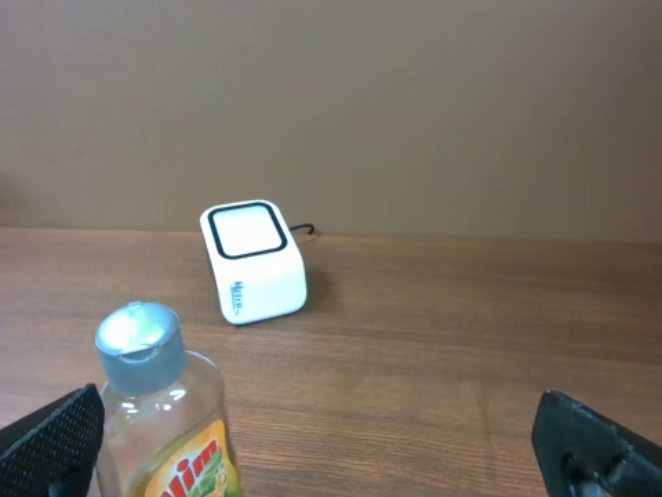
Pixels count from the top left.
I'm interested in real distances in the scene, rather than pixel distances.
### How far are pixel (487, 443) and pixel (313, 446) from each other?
4.8 in

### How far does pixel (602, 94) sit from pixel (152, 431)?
22.5 in

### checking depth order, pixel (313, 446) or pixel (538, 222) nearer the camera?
Pixel (313, 446)

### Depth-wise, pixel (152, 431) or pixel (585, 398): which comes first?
Pixel (152, 431)

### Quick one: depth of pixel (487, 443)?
12.4 in

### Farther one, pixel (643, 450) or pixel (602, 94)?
Pixel (602, 94)

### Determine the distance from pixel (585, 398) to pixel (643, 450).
13.1 in

